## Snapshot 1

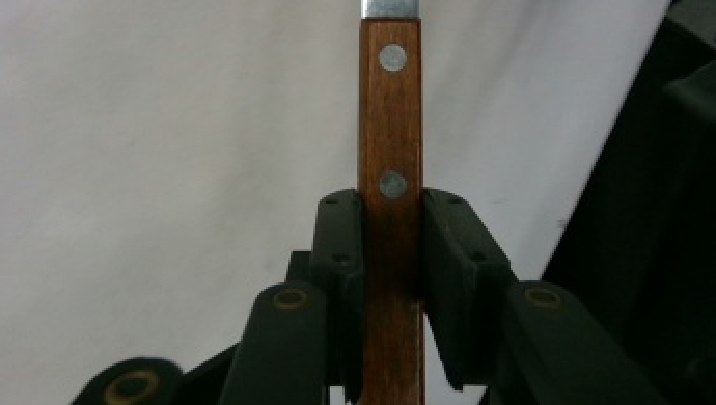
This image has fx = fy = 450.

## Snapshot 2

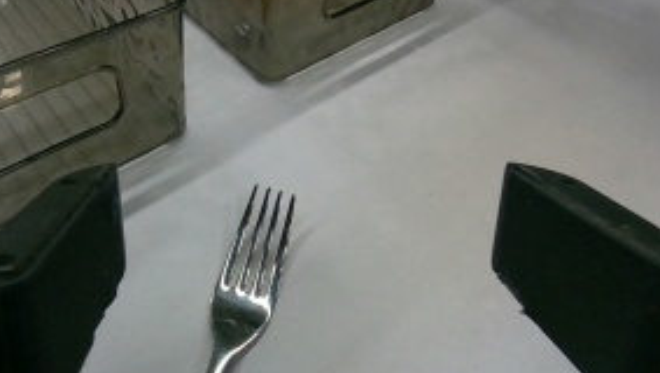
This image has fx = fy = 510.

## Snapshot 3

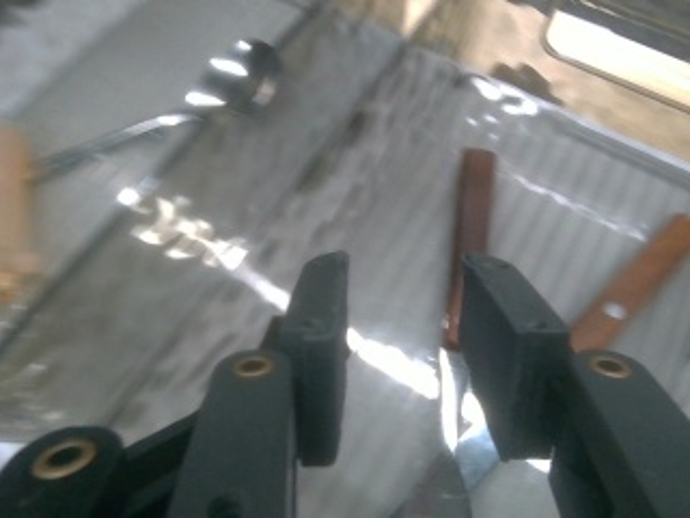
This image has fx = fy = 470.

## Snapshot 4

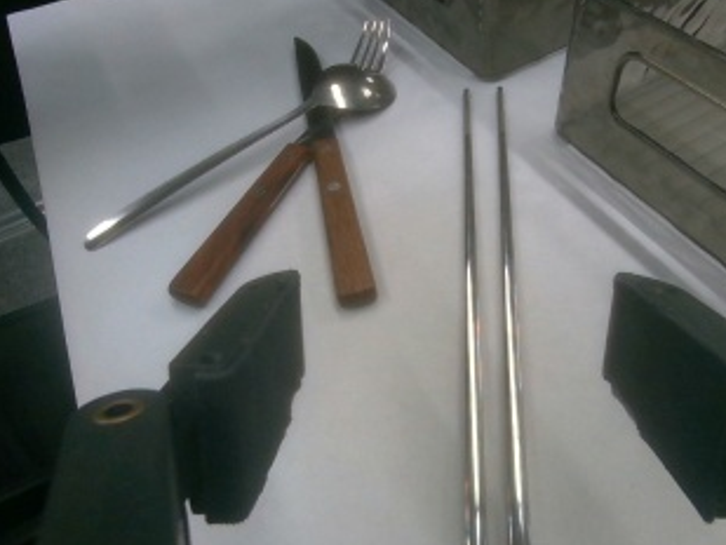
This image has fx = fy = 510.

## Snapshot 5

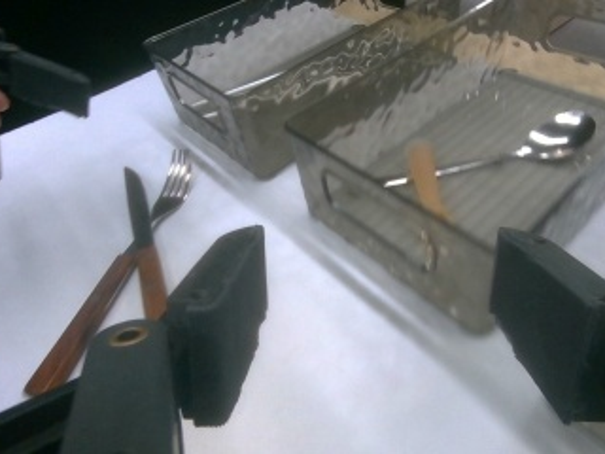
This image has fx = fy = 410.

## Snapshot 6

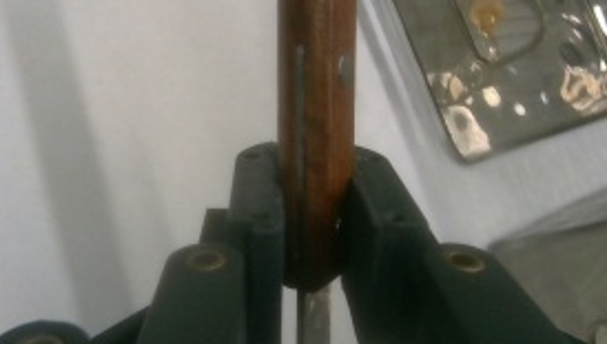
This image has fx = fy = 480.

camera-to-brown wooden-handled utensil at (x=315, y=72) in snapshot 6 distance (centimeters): 8.4
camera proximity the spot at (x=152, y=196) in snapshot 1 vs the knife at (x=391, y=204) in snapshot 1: knife at (x=391, y=204) in snapshot 1
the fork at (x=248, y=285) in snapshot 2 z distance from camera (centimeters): 20.1
